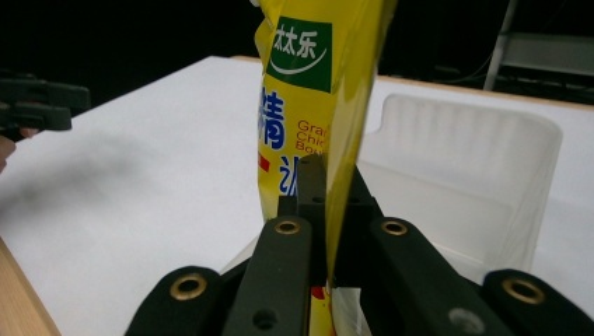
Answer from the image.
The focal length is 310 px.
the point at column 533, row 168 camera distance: 208 millimeters
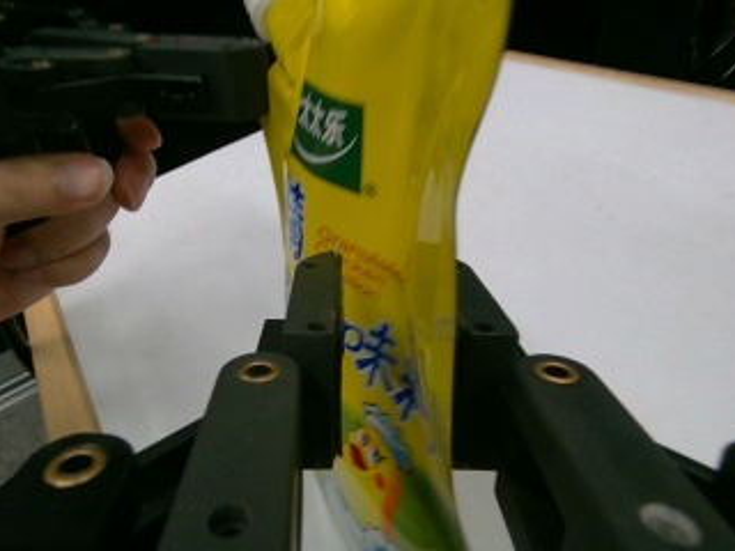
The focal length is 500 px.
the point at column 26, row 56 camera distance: 148 millimeters
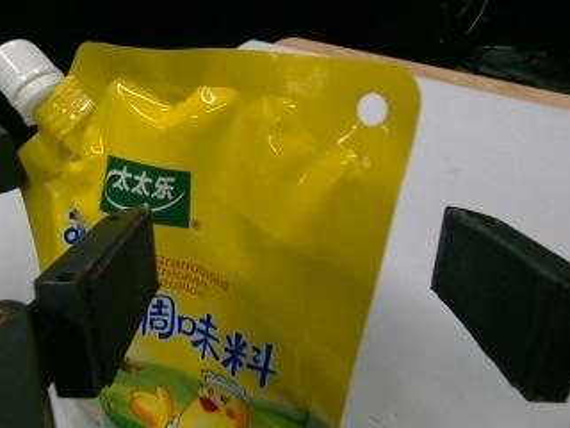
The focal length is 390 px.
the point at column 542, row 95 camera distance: 377 millimeters
